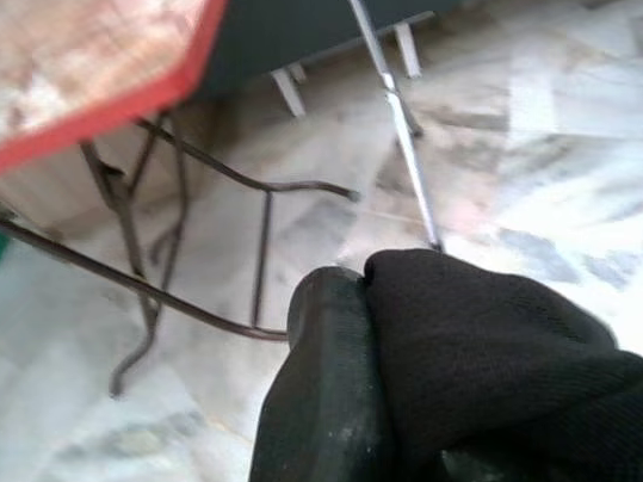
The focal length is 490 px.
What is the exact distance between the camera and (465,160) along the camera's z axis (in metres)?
1.201

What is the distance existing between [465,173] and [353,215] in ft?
0.960

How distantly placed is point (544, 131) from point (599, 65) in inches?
10.86

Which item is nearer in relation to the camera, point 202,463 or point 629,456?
point 629,456

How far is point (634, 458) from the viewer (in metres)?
0.069

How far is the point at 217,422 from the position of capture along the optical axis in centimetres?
98.4

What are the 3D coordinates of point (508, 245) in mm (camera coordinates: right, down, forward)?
(388, 9, 989)

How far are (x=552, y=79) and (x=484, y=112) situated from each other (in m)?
0.198

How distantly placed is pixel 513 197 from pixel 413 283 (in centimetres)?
106.7

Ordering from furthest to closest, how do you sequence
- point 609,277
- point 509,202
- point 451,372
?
point 509,202
point 609,277
point 451,372

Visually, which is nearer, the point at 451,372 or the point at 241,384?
the point at 451,372

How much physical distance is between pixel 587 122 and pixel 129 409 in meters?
1.253

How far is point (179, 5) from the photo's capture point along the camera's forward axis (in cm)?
41.8

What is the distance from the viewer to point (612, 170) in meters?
1.010

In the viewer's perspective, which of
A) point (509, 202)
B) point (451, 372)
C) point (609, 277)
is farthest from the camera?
point (509, 202)

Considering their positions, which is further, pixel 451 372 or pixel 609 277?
pixel 609 277

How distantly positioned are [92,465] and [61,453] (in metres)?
0.107

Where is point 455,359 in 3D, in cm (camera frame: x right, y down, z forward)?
(1.9, 1.7, 6.6)

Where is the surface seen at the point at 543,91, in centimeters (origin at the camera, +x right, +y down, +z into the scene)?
(58.1, -39.1, 125.5)

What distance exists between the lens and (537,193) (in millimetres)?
1047

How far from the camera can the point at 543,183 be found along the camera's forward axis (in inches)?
41.70

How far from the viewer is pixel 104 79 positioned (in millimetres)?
372

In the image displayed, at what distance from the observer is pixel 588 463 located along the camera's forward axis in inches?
2.74
